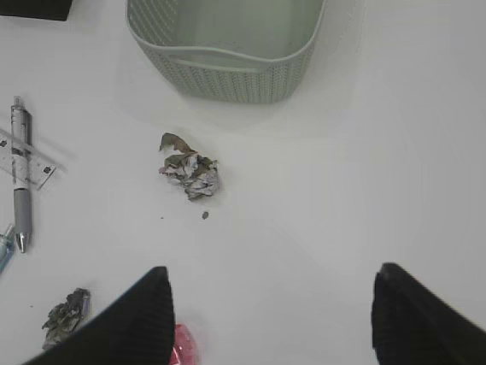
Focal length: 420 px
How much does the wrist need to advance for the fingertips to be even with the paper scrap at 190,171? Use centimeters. 23.7 cm
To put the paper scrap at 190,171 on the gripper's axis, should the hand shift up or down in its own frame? down
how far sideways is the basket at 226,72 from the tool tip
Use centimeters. left 3.0 cm
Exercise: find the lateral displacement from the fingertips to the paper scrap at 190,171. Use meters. left 0.066 m
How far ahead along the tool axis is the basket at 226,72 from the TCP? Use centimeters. 23.5 cm
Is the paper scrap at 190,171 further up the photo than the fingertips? yes
